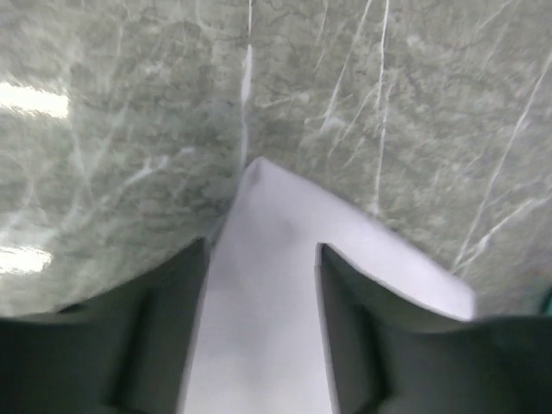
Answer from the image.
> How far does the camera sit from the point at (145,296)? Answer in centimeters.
Depth: 8.6 centimetres.
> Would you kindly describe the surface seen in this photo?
It is a grey-green, marble-patterned surface with pale veins.
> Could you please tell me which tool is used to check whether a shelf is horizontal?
A spirit level
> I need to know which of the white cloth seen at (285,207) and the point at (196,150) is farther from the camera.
The white cloth seen at (285,207) is further away.
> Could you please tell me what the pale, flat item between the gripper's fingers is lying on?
A marble-patterned surface
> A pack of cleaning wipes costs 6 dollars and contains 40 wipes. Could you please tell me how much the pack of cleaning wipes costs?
6 dollars
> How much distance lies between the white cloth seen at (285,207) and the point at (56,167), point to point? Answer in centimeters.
~13.0 centimetres
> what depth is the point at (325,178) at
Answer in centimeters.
Somewhere near 23.2 centimetres.
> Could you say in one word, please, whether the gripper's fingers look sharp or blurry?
Blurry
